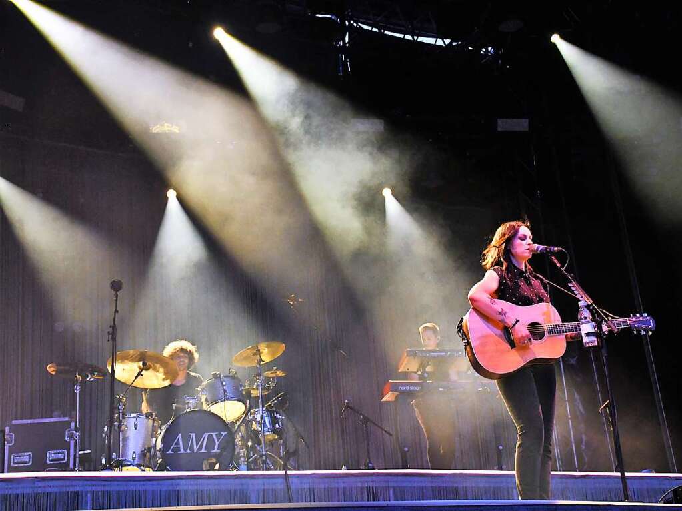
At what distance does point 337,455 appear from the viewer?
33.0 feet

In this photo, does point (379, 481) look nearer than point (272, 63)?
Yes

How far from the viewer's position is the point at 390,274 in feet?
36.2

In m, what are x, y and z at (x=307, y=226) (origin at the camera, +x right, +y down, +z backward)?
(-0.51, -0.44, -10.76)

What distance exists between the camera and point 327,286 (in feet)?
35.4

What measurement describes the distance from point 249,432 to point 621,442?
419cm

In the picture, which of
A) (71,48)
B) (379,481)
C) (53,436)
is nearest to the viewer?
(379,481)

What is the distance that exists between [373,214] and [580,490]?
6.44m

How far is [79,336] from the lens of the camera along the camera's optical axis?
29.8 feet

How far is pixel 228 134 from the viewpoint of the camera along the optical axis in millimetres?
9641

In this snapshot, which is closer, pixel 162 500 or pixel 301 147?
pixel 162 500

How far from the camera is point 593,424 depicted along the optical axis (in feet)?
27.7

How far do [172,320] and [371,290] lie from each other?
9.89 feet

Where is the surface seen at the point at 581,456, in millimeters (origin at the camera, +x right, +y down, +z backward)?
(2842, 2377, -8445)

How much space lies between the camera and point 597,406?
8.50 m

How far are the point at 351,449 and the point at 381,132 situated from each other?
4454mm

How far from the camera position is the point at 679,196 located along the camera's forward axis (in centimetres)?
788

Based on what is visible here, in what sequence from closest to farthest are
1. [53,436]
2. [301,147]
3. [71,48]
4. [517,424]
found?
[517,424] < [53,436] < [71,48] < [301,147]

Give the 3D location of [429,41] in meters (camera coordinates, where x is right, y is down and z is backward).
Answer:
(1.14, -2.75, -9.20)

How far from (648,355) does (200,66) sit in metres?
6.13

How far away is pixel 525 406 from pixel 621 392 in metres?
5.15

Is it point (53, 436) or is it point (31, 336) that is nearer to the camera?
point (53, 436)

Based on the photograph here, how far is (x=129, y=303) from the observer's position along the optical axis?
31.4 ft
